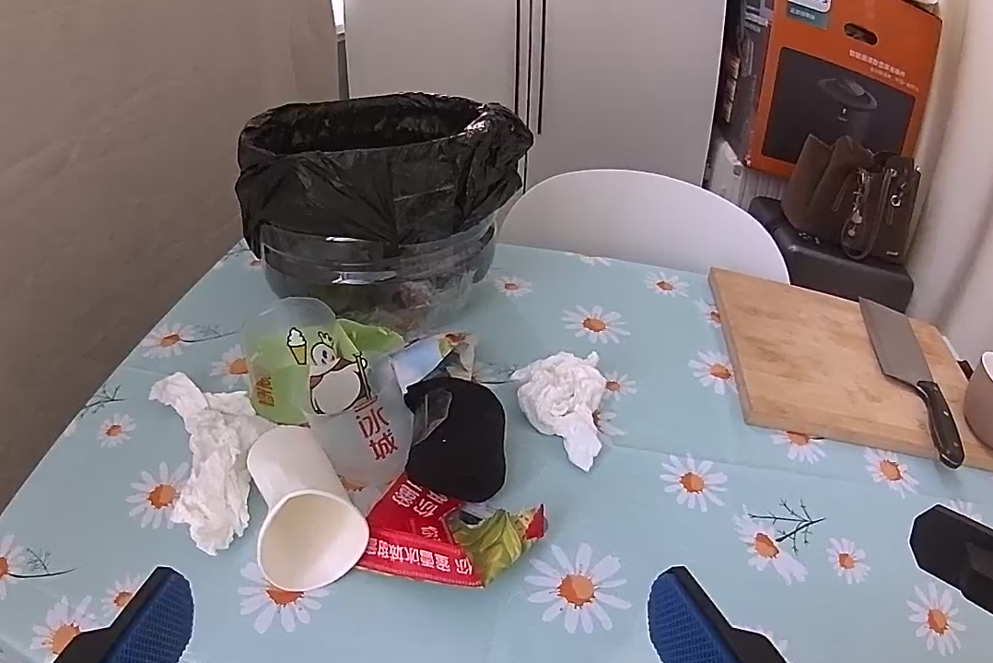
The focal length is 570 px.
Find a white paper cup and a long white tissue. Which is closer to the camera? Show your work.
White paper cup: at (314, 536), depth ≈ 32.1 cm
Long white tissue: at (559, 390), depth ≈ 41.4 cm
Comparison: 32.1 < 41.4
Closer to the camera: white paper cup
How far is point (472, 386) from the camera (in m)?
0.390
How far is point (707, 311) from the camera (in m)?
0.552
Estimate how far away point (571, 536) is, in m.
0.362
